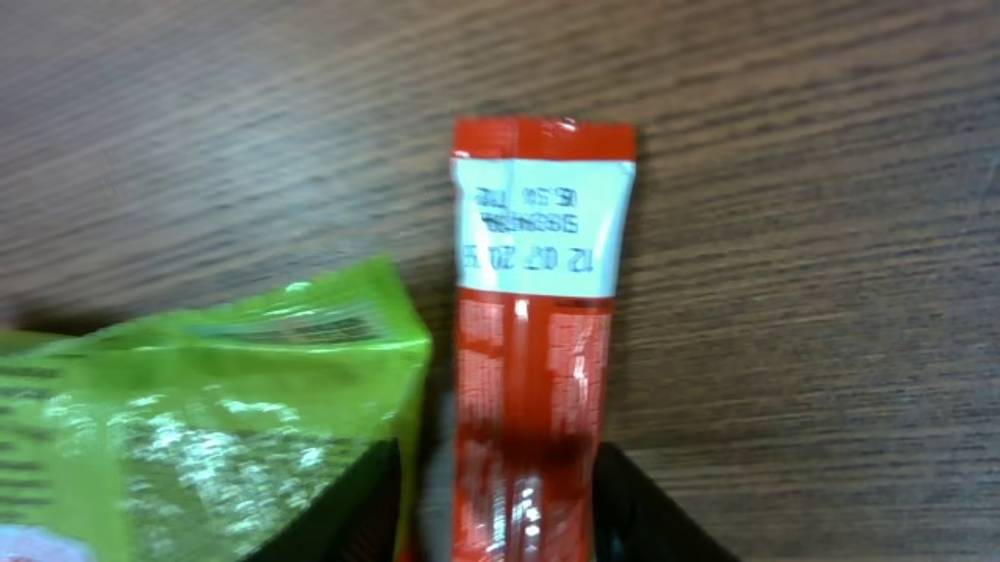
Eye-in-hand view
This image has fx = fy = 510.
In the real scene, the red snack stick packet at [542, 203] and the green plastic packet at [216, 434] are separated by 8 cm, point to point.
